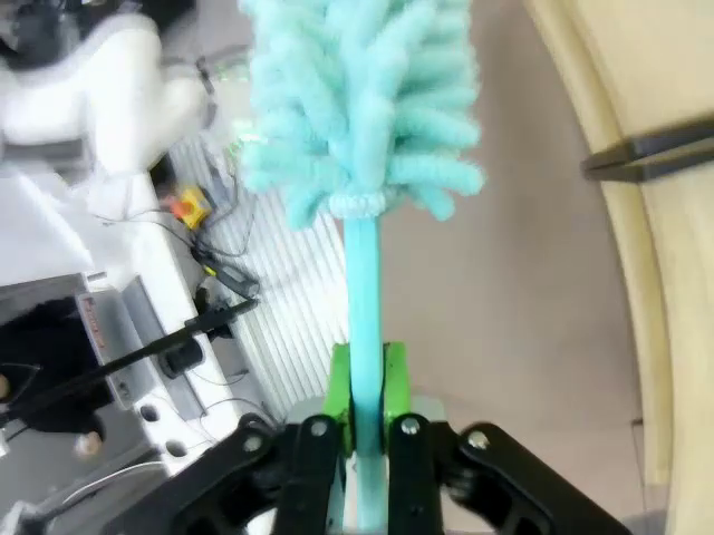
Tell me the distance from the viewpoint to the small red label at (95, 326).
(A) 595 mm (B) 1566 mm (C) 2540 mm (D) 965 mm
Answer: D
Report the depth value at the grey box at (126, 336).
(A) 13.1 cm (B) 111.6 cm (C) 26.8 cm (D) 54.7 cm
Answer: B
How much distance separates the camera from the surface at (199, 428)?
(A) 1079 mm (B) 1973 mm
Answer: A
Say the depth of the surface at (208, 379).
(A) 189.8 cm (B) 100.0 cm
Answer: B
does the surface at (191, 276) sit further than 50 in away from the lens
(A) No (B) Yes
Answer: A
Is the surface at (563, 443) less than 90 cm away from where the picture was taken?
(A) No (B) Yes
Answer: B
